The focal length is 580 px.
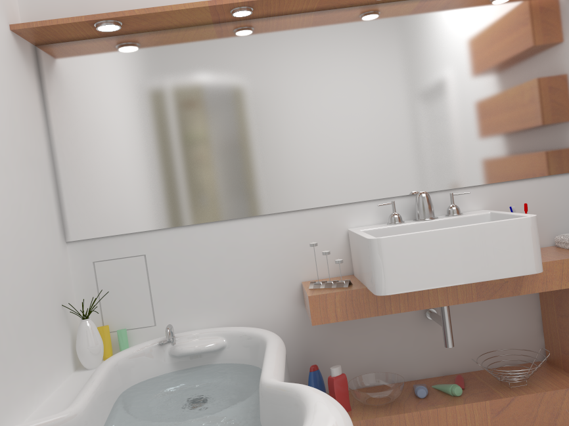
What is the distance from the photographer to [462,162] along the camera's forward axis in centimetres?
271

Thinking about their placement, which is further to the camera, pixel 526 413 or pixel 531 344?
pixel 531 344

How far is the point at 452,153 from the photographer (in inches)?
106

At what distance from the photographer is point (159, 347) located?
253cm

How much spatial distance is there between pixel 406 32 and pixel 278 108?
68 centimetres

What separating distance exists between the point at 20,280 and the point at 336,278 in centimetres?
132

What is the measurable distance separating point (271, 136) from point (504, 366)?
4.89ft

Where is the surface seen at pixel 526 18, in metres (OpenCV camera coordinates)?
(1.12, -0.90, 2.69)

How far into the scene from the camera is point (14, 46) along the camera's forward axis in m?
2.36

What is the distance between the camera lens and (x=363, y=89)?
2.67 m

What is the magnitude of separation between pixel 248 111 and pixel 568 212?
1.58m

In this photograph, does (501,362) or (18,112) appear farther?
(501,362)

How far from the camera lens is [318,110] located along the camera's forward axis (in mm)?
2667

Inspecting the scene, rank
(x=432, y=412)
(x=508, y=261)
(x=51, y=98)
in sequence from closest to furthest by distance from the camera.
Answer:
(x=508, y=261) < (x=432, y=412) < (x=51, y=98)

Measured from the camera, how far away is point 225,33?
8.64 ft

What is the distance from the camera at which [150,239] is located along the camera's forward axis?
2.67 m

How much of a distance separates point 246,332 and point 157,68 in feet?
4.07

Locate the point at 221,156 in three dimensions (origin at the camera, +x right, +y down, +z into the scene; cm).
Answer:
(-29, -26, 266)

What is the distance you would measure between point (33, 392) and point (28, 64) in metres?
1.35

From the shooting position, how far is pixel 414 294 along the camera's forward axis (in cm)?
237

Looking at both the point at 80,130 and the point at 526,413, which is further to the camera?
the point at 80,130

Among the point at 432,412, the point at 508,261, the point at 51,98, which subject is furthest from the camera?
the point at 51,98

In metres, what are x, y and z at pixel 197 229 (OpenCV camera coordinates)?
(-0.40, 0.08, 2.67)
